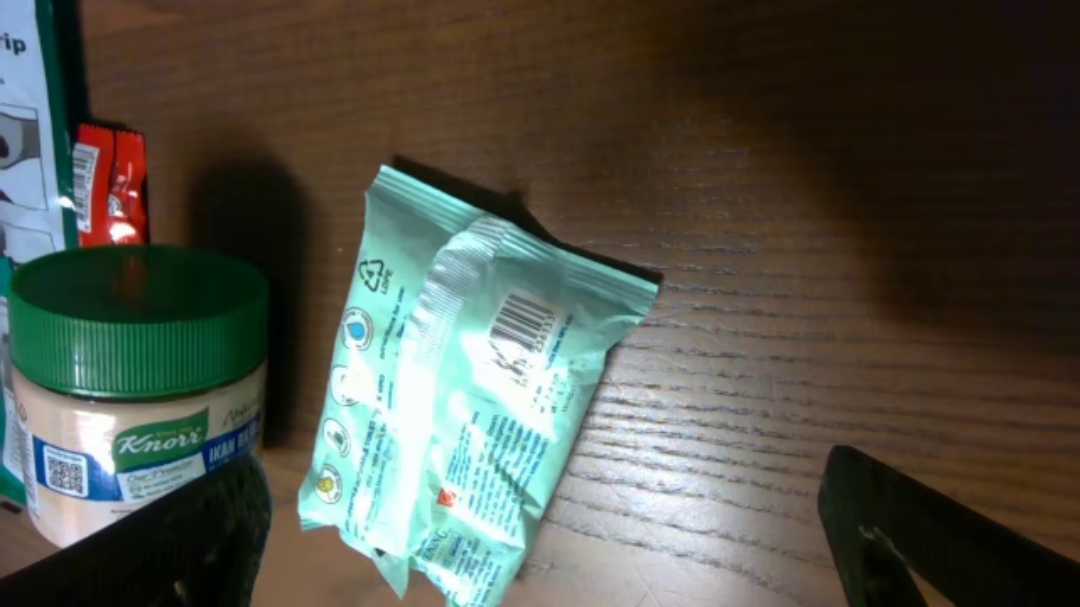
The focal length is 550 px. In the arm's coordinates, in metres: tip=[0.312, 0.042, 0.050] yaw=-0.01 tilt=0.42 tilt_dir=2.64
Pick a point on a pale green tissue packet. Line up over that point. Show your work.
Pale green tissue packet: pixel (485, 319)
Going straight down, the gripper lands at: (618, 380)
Gap right in the image ~ -0.031 m
Gap up in the image ~ 0.019 m
Image right, in the arm's axes = (cos(yaw), sin(yaw)) = (cos(-0.01), sin(-0.01)) = (1.000, -0.010)
Image up, in the arm's axes = (-sin(yaw), cos(yaw)) = (0.010, 1.000)
Move = gap right * image right + gap up * image up = -0.031 * (1.000, -0.010) + 0.019 * (0.010, 1.000) = (-0.031, 0.019) m
Goal = tip + move = (0.312, 0.042) + (-0.031, 0.019) = (0.281, 0.061) m
Distance to move = sqrt((-0.031)**2 + 0.019**2) = 0.036 m
Lined up before moving (within 0.02 m)? 0.036 >= 0.02, so no
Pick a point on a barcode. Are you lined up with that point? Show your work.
Barcode: pixel (523, 326)
Going straight down, the gripper lands at: (618, 380)
Gap right in the image ~ -0.021 m
Gap up in the image ~ 0.017 m
Image right, in the arm's axes = (cos(yaw), sin(yaw)) = (cos(-0.01), sin(-0.01)) = (1.000, -0.010)
Image up, in the arm's axes = (-sin(yaw), cos(yaw)) = (0.010, 1.000)
Move = gap right * image right + gap up * image up = -0.021 * (1.000, -0.010) + 0.017 * (0.010, 1.000) = (-0.021, 0.017) m
Goal = tip + move = (0.312, 0.042) + (-0.021, 0.017) = (0.291, 0.059) m
Distance to move = sqrt((-0.021)**2 + 0.017**2) = 0.027 m
Lined up (within 0.02 m)? 0.027 >= 0.02, so no
